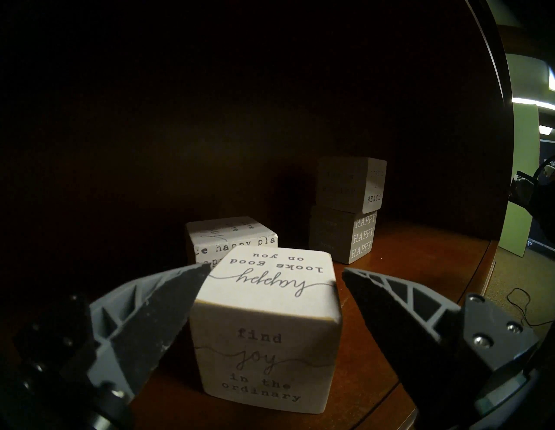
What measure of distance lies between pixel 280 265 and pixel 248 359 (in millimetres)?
55

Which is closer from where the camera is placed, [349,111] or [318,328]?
[318,328]

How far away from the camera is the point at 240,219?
0.242 m

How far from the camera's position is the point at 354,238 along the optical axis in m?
0.296

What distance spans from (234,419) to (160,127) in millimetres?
302

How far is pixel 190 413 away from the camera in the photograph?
102mm

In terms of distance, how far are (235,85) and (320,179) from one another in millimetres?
187

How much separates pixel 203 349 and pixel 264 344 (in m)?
0.035

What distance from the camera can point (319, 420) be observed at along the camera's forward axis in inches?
3.99

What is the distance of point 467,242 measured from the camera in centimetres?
38.6

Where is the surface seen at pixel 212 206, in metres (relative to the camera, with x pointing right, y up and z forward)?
(-0.095, 0.011, 0.314)

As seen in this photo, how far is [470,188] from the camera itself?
41.3 cm

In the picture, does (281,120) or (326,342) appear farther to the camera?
(281,120)

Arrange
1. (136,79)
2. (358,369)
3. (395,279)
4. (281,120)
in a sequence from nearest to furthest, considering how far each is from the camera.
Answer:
1. (395,279)
2. (358,369)
3. (136,79)
4. (281,120)

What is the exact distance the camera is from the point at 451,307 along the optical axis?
6.0cm

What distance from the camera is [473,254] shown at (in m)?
0.324

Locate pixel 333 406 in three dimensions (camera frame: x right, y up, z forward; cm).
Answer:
(3.6, -11.9, 11.0)

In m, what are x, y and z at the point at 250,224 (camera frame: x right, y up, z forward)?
(-0.027, -0.011, 0.226)

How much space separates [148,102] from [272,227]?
0.875ft

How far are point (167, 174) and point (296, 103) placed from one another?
24.7 cm

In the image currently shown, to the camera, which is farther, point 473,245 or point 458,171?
point 458,171

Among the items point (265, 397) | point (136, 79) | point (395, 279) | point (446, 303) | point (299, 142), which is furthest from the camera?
point (299, 142)

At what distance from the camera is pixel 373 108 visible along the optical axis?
47.5cm
